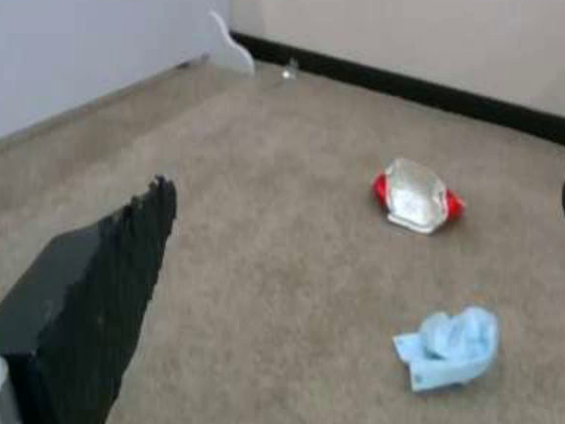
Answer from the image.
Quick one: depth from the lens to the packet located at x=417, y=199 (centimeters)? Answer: Somewhere near 75.2 centimeters.
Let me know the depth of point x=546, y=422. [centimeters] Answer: It's 47.7 centimeters away.
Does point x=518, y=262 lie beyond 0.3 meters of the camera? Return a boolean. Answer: true
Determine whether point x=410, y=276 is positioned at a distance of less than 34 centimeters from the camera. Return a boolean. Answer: false
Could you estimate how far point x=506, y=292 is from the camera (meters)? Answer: It's 0.641 meters away.
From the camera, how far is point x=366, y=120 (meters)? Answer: Its depth is about 1.108 meters.
